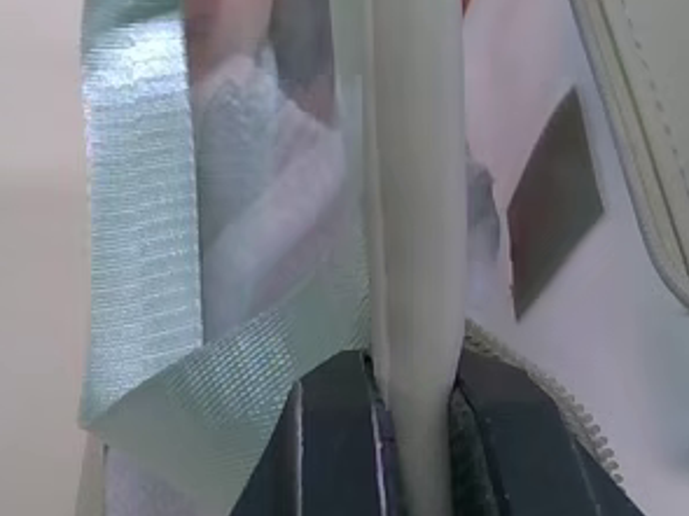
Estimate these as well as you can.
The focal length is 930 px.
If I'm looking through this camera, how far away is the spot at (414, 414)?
About 7.8 cm.
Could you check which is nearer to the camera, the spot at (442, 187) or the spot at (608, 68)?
The spot at (442, 187).
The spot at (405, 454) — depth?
About 7.6 cm.
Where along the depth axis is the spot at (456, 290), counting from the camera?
About 8.2 cm.
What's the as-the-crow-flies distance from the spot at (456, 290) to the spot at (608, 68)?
About 5.4 cm.
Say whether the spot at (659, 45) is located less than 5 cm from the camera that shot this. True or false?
False.
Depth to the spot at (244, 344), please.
About 11.1 cm.
